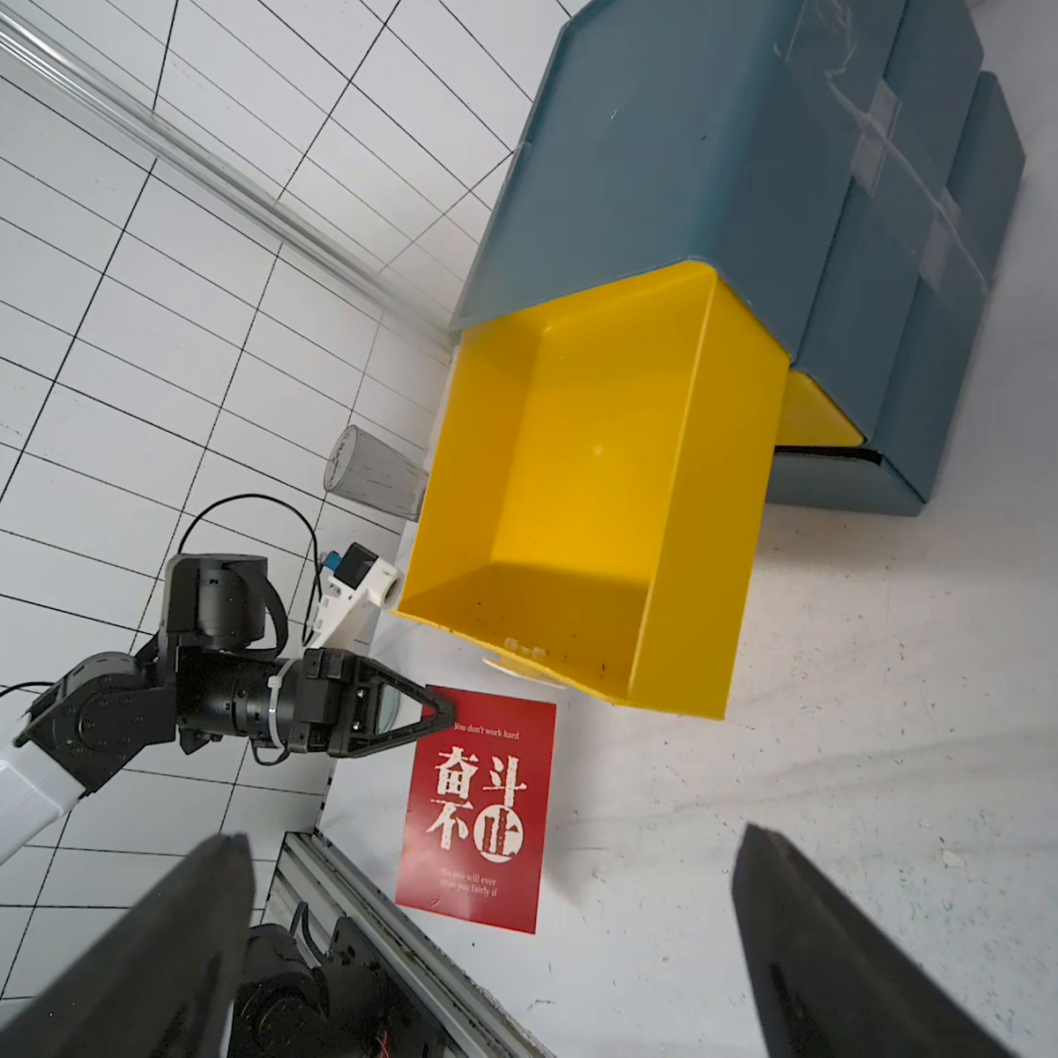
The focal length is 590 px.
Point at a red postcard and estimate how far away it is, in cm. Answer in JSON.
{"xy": [472, 857], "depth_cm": 42.2}
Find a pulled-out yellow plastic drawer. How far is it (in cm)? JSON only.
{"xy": [613, 413], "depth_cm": 32.7}
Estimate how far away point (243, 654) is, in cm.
45.1
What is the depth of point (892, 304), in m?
0.28
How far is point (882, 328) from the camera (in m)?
0.28
